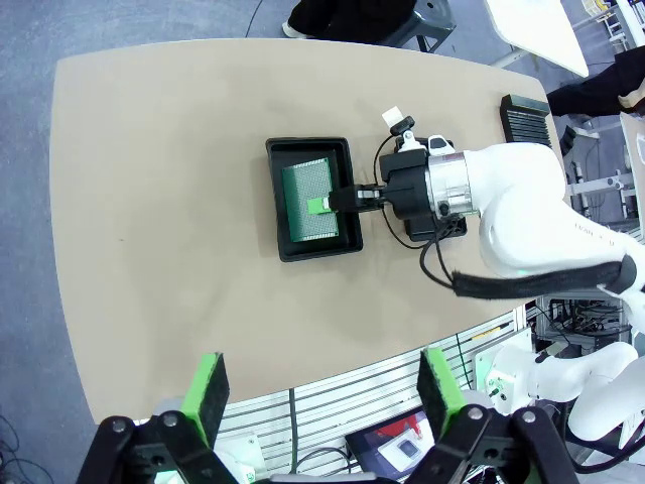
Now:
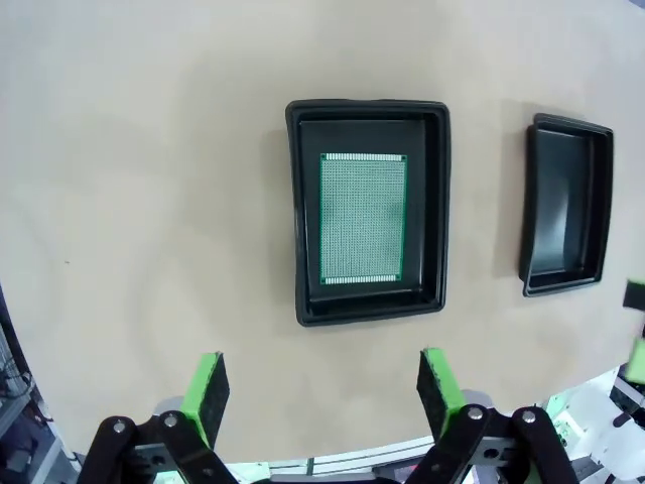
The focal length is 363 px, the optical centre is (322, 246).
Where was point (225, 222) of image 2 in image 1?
[233, 207]
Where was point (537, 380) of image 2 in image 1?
[448, 313]
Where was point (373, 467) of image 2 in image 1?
[346, 436]
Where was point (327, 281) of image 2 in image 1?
[295, 240]
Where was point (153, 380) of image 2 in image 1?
[181, 325]
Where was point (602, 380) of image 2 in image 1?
[519, 341]
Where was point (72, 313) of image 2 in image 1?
[122, 277]
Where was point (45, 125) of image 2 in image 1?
[114, 149]
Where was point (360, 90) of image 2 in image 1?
[300, 134]
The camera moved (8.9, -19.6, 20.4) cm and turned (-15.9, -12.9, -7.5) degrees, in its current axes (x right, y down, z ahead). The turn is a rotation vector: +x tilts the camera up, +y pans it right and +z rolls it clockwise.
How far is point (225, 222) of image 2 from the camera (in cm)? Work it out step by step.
Same point in image 1: (233, 207)
Lens distortion: small
Corrected for the turn = (233, 207) rotated by (15.9, 12.9, 7.5) degrees = (326, 95)
Shift in y = 95 - 222 = -127 px
Pixels from centre = 95 - 246 = -151 px
Depth = (focal length · move down - pixels from centre · move ahead) / shift = (363 · (-19.6) - (-151) · 20.4) / (-127) = (-7114.8 - (-3080.4)) / (-127) = -4034.4 / (-127) = 31.8 cm
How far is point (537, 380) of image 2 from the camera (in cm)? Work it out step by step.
Same point in image 1: (448, 313)
Lens distortion: too large to triangulate
Estimated depth ≈ 42.0 cm
